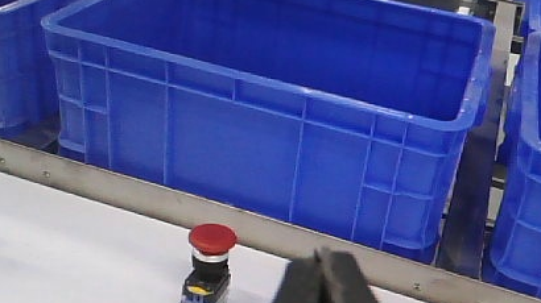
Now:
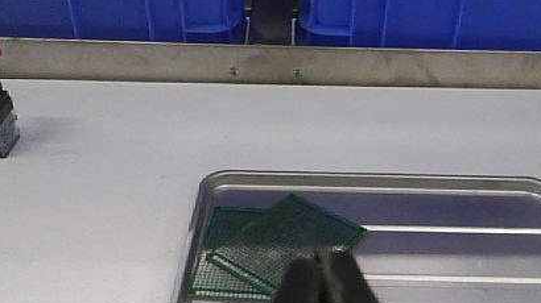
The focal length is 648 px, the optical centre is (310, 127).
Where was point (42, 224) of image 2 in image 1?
out of view
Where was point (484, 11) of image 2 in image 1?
out of view
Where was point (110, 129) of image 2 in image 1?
out of view
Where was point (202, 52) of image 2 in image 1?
[393, 262]
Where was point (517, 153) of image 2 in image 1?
out of view
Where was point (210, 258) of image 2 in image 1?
out of view
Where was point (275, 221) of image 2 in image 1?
out of view
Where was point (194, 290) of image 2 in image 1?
out of view
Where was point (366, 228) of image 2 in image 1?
out of view
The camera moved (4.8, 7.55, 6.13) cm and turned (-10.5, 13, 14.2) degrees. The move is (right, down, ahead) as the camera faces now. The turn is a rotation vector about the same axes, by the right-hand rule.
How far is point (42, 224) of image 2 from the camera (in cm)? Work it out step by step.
Same point in image 1: out of view, so can't triangulate
Estimated depth ≈ 40.4 cm
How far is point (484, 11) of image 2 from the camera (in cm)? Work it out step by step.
Same point in image 1: out of view, so can't triangulate
Estimated depth ≈ 56.6 cm
